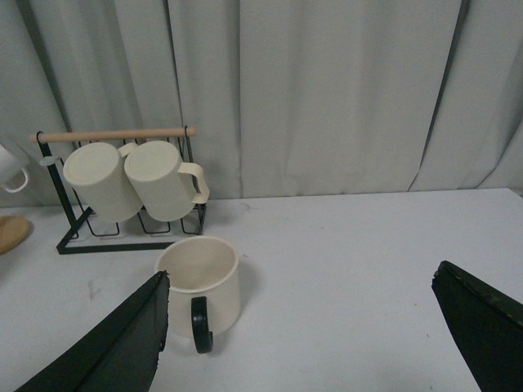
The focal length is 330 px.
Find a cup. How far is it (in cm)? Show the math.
Pixel: (200, 265)
Opposite edges: (189, 238), (216, 334)
Apparent span = sqrt((216 - 189)**2 + (334 - 238)**2) = 100 px
True span ~ 11.9 cm
Depth = focal length * true span / apparent span = 330 * 11.9 / 100 = 39.3 cm
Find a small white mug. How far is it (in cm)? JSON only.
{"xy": [93, 169], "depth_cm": 42.8}
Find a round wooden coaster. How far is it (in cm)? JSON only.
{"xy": [15, 228], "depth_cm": 56.9}
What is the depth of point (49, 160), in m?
0.446
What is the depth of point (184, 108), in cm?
52.0
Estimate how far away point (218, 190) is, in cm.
64.0
